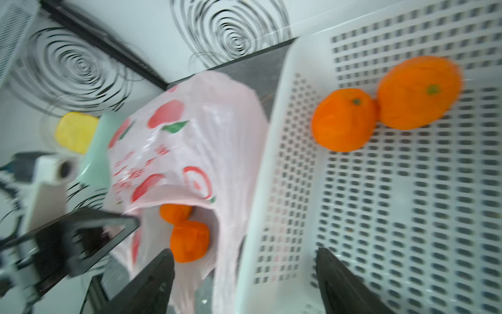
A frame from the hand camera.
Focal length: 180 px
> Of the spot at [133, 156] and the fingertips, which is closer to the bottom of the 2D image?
The fingertips are closer to the bottom edge than the spot at [133, 156].
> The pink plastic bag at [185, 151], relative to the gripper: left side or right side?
Left, that's it.
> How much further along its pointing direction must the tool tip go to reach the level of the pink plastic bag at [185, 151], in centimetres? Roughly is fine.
Around 15 centimetres to go.
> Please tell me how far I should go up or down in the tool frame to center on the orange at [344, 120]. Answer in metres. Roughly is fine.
Go 0.03 metres up.
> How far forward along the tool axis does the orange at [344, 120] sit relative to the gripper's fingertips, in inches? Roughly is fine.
5 inches forward.
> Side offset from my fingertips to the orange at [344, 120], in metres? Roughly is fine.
Looks like 0.11 metres right.
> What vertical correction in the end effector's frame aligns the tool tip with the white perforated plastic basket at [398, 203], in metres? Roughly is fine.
Shift 0.05 metres down.
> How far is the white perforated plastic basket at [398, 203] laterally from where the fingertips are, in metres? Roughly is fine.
Estimate: 0.18 metres right.
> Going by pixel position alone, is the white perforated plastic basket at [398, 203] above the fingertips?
Yes.
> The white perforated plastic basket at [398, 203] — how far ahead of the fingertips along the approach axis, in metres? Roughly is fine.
Around 0.10 metres to go.
